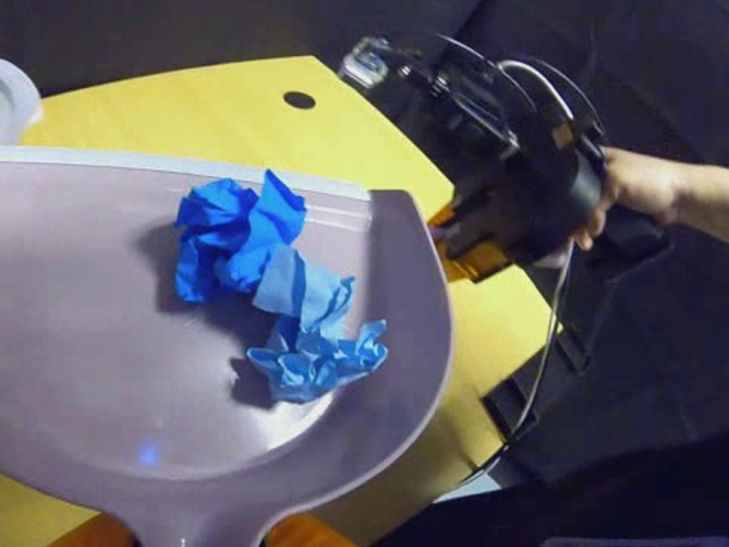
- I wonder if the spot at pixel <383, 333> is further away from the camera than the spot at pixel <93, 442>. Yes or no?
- Yes
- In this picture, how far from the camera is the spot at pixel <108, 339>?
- 139 mm
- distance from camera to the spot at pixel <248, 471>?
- 139 mm
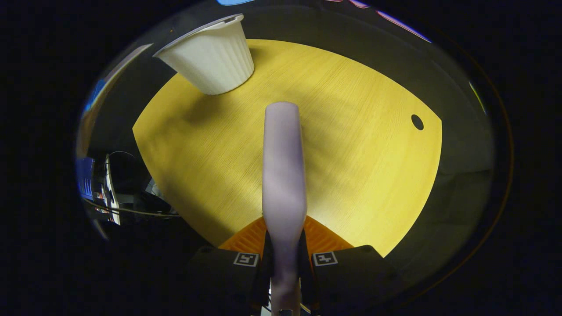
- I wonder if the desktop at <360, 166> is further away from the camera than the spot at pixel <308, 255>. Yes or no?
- Yes
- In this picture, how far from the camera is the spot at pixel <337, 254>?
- 61 mm
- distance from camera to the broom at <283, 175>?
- 98 mm
